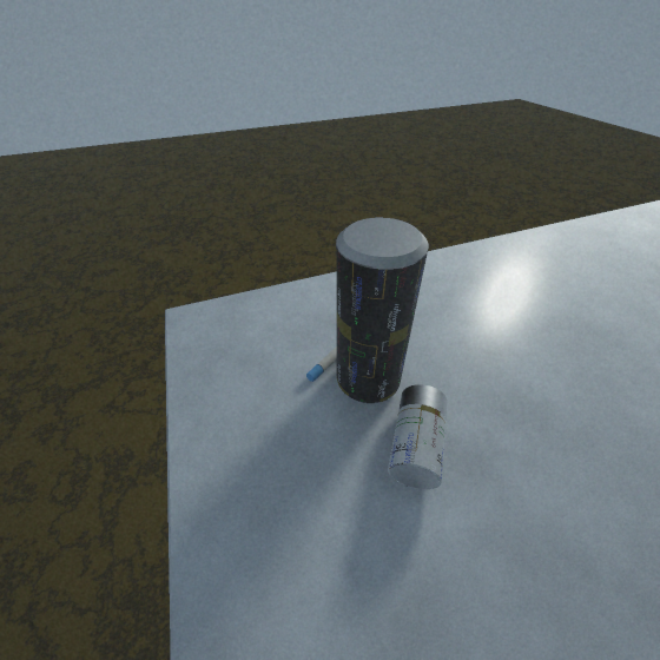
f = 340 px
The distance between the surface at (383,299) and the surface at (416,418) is 0.086 m.
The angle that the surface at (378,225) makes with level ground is 0 degrees.
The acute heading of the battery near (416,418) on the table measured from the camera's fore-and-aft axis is 18 degrees.
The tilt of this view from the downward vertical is 46 degrees.
